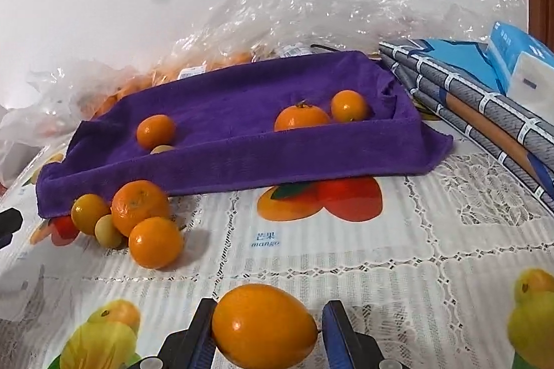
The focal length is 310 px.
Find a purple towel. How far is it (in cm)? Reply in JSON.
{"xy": [227, 143], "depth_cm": 20.6}
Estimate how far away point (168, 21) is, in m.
0.430
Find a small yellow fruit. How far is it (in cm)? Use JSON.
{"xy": [108, 235], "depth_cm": 19.7}
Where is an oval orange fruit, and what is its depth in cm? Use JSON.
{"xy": [263, 328], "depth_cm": 9.7}
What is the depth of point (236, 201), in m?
0.215
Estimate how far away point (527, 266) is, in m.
0.130
